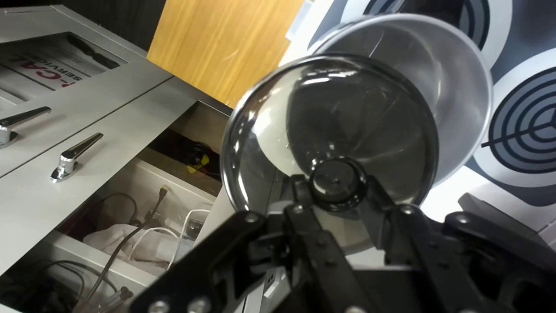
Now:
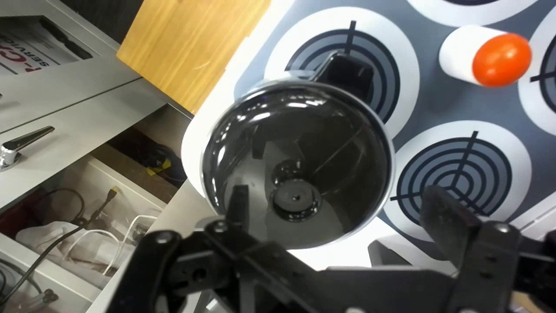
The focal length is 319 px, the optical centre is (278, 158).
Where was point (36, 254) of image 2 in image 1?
[107, 255]
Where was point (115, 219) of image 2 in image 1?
[168, 218]
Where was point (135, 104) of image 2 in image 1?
[169, 105]
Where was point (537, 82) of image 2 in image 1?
out of view
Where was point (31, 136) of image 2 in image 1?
[84, 143]
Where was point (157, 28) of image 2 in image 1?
[182, 23]
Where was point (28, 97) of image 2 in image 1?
[72, 109]
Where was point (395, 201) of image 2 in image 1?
[487, 148]
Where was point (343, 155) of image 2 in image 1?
moved
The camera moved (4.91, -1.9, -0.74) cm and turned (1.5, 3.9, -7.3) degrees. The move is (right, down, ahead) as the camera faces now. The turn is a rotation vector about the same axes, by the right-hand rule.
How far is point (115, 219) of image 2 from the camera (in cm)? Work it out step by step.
Same point in image 1: (168, 218)
Lens distortion: small
Without the rotation = (168, 218) rotated by (-1.5, -3.9, 7.3) degrees = (135, 212)
Shift in x = 135 - 115 = 20 px
Pixels from centre = 135 - 278 = -143 px
Depth = (focal length * move right - pixels from centre * move ahead) / shift = (319 * 4.91 - (-143) * (-0.74)) / 20 = (1566.29 - 105.82) / 20 = 1460.47 / 20 = 73.0 cm
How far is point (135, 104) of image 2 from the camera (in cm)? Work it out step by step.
Same point in image 1: (169, 105)
Lens distortion: small
Without the rotation = (169, 105) rotated by (-1.5, -3.9, 7.3) degrees = (152, 97)
Shift in x = 152 - 135 = 17 px
Pixels from centre = 152 - 278 = -126 px
Depth = (focal length * move right - pixels from centre * move ahead) / shift = (319 * 4.91 - (-126) * (-0.74)) / 17 = (1566.29 - 93.24) / 17 = 1473.05 / 17 = 86.6 cm
